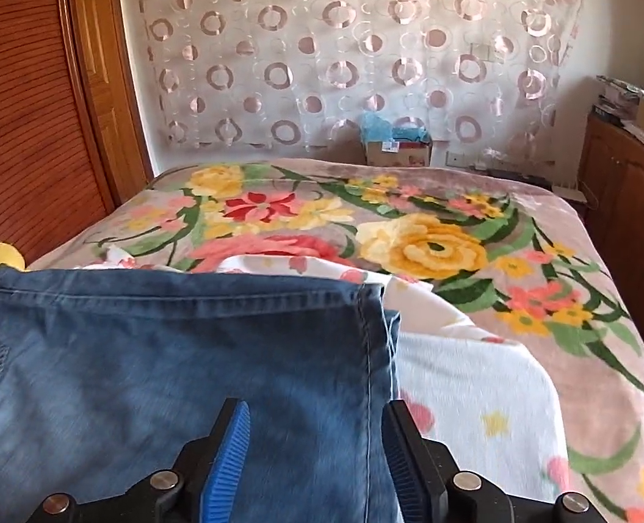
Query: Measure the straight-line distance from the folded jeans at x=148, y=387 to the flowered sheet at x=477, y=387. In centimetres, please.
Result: 21 cm.
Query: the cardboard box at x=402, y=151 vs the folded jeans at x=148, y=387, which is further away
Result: The cardboard box.
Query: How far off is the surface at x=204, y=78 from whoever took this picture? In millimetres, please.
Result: 1799 mm.
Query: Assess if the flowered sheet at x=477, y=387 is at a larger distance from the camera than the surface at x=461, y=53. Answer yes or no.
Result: No.
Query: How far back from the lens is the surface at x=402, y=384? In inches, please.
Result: 9 in.
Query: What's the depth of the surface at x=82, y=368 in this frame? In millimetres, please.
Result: 225 mm.
